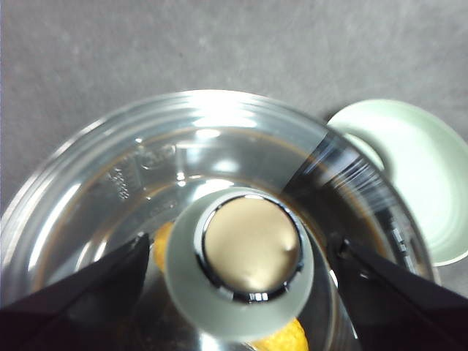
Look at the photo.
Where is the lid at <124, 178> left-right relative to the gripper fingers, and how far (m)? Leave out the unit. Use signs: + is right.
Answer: -0.079
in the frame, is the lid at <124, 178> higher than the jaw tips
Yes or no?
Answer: Yes.
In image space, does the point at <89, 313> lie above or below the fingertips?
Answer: Below.
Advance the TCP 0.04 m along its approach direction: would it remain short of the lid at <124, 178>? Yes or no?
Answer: Yes.
